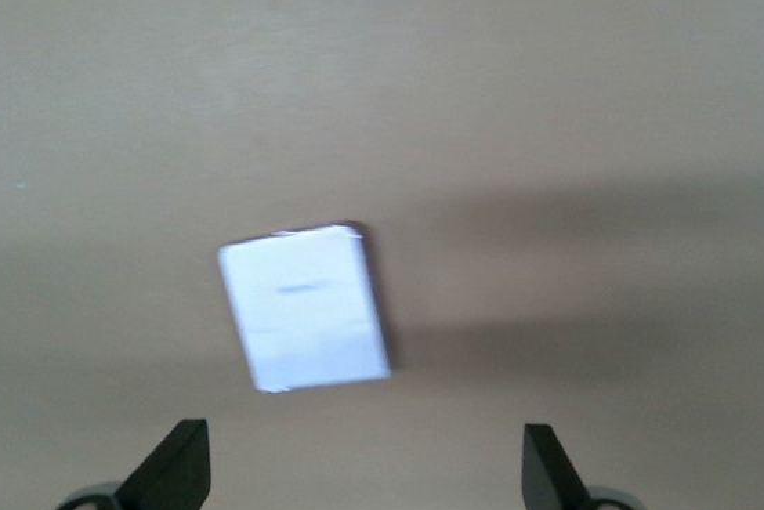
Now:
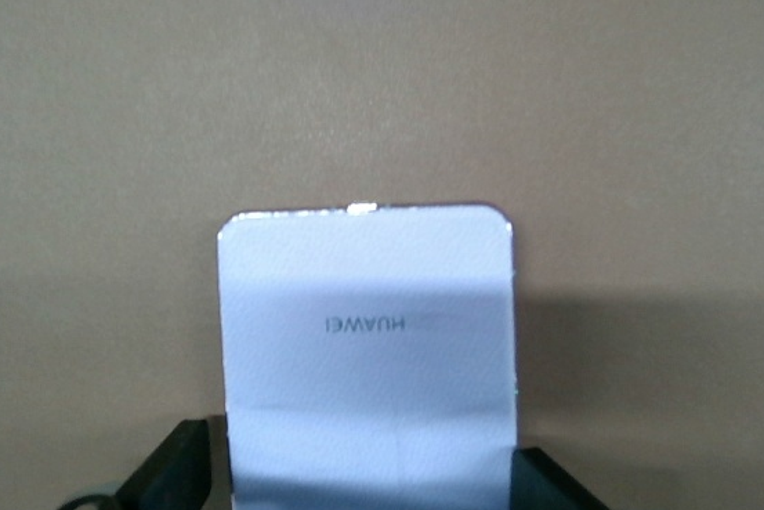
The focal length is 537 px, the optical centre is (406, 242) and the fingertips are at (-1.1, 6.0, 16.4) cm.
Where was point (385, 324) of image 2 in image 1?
[305, 288]
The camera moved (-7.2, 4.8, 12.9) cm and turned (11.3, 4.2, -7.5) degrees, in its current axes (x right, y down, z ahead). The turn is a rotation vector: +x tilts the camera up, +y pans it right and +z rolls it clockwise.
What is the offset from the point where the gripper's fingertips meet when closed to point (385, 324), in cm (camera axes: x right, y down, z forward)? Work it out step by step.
Match in image 1: (305, 288)
Lens distortion: small
Without the rotation = (305, 288) rotated by (-11.3, -4.2, 7.5) degrees = (247, 382)
Shift in x = 247 - 385 = -138 px
Pixels from centre = 247 - 406 = -159 px
Depth = (focal length × move right - pixels from centre × move ahead) / shift = (537 × (-7.2) - (-159) × 12.9) / (-138) = (-3866.4 - (-2051.1)) / (-138) = -1815.3 / (-138) = 13.2 cm
Right of the camera = (x - centre x) × depth / focal length = (385 - 406) × 13.2 / 537 = -0.5 cm
Down from the camera = (y - centre y) × depth / focal length = (324 - 242) × 13.2 / 537 = 2.0 cm
From the fingertips = (right, down, depth) - fingertips = (-0.5, 2.0, 13.2) - (-1.1, 6.0, 16.4) = (0.6, -4.0, -3.2) cm
If I closed now, would that point be between the fingertips? no
